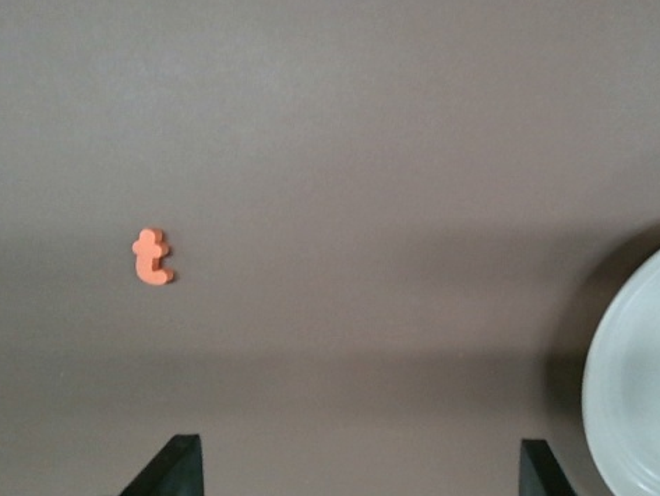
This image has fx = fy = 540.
From fingertips to the beige plate at (649, 334), what's the distance (centimeters)?
Answer:
Approximately 20.2 centimetres.
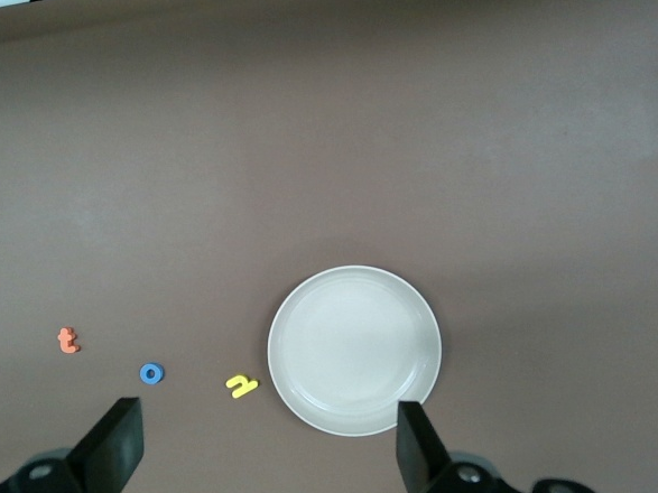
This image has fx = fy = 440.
From fingertips to the beige plate at (354, 350), what's the distance (centimeters)?
Answer:
Approximately 36.1 centimetres.
